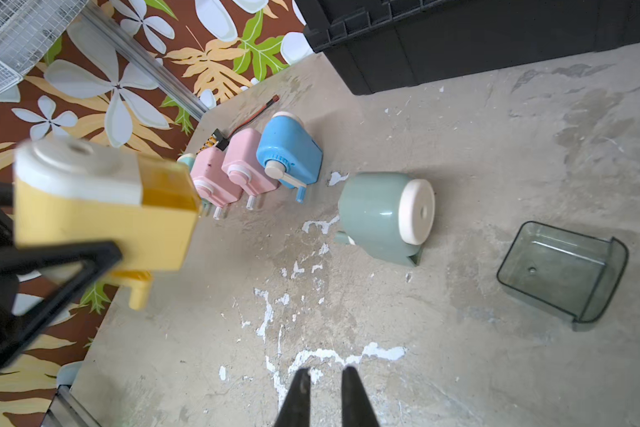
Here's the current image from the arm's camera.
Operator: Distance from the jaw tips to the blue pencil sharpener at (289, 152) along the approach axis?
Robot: Roughly 29.4 cm.
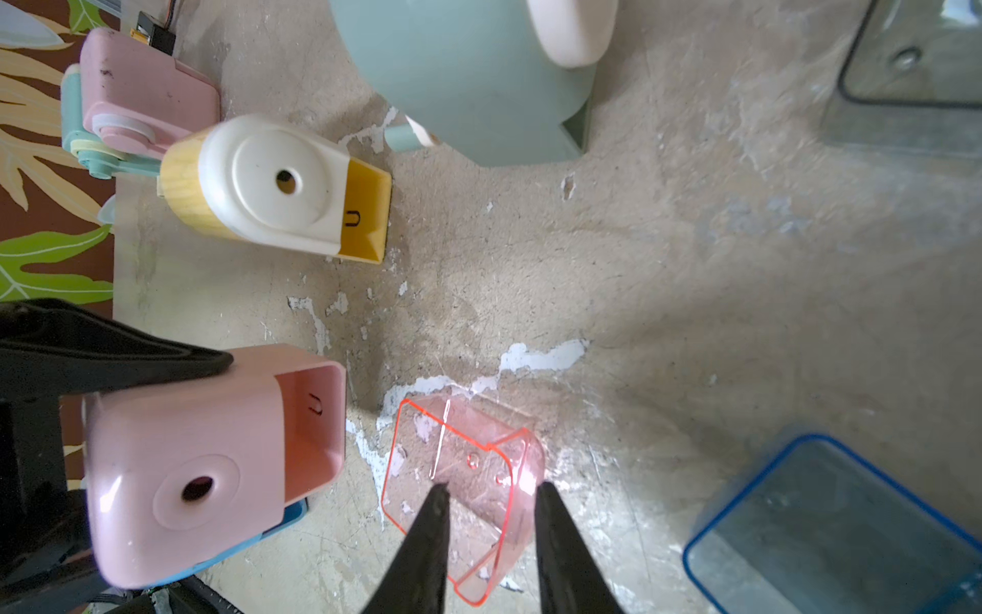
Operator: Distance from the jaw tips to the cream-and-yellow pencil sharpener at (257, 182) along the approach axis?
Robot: Roughly 7.0 cm.
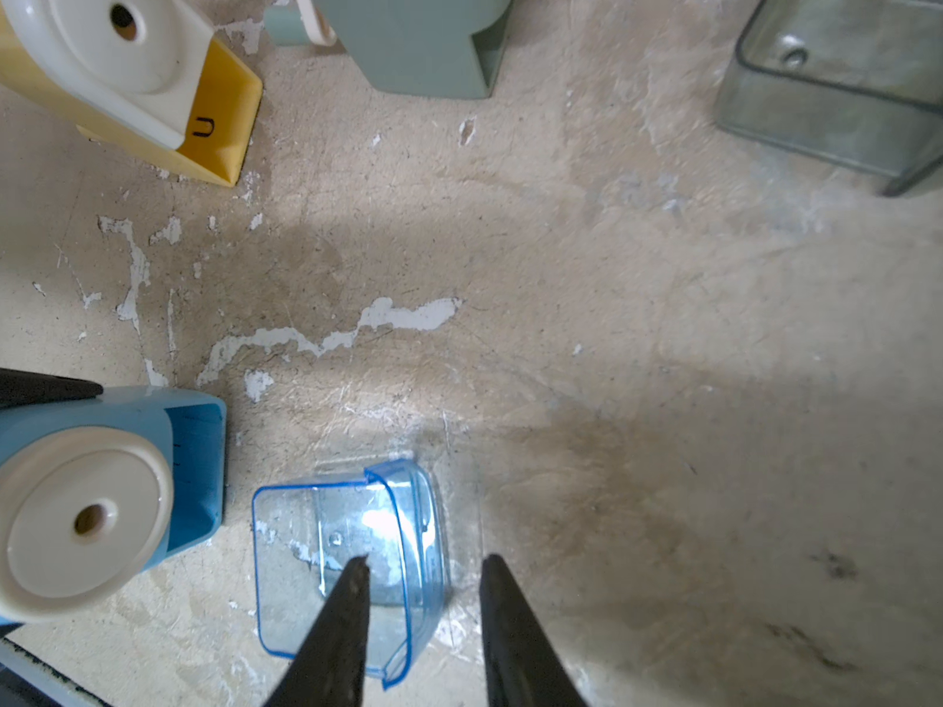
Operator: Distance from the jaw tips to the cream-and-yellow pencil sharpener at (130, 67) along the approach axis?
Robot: Roughly 8.8 cm.
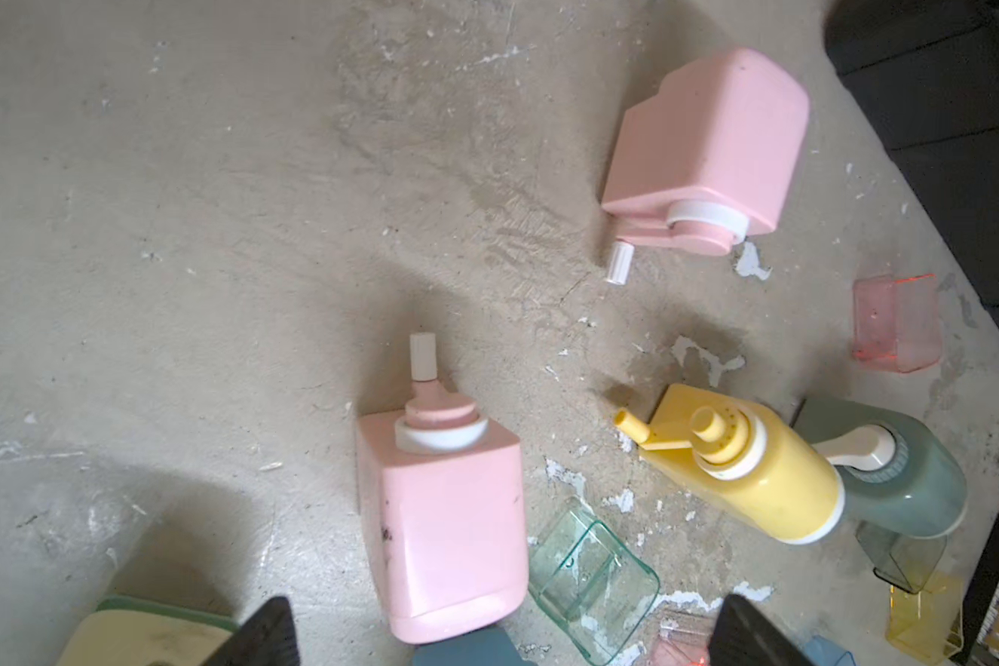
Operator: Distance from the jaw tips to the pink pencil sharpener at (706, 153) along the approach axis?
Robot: Roughly 15.7 cm.
